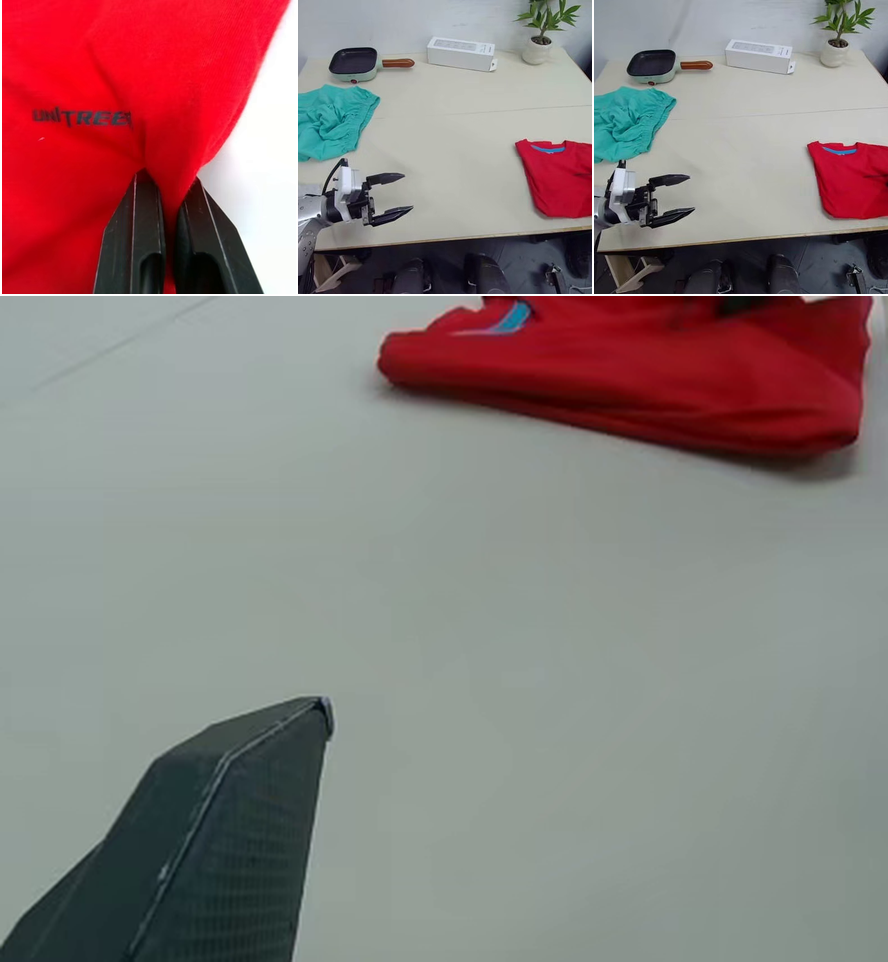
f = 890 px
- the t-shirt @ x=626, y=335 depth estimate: 480mm
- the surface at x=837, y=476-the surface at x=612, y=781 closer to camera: The surface at x=612, y=781
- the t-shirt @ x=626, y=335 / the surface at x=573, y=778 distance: 332mm
